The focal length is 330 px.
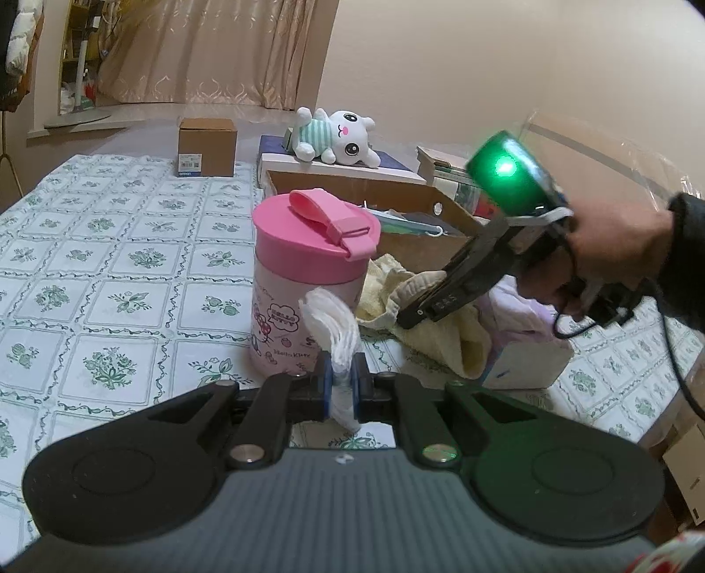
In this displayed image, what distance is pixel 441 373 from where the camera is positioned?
30.0 centimetres

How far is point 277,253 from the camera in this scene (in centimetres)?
20.1

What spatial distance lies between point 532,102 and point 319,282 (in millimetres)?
2078

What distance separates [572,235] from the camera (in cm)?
20.3

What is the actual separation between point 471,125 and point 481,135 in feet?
0.313

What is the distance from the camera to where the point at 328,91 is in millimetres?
1323

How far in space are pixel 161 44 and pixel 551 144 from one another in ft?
7.992

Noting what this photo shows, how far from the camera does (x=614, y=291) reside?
20.2cm

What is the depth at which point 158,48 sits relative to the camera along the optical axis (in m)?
1.459

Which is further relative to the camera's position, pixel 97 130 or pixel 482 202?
pixel 97 130

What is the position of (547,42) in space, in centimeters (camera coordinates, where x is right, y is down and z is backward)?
(123.2, -143.5, -130.4)

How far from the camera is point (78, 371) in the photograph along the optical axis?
0.200m

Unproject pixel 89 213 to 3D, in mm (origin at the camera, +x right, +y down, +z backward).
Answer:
(-404, -104, -399)

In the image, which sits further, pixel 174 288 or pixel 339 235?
pixel 174 288

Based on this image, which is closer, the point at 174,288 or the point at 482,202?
the point at 174,288

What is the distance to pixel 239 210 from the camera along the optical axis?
1.669 ft

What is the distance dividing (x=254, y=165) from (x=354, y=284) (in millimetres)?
617
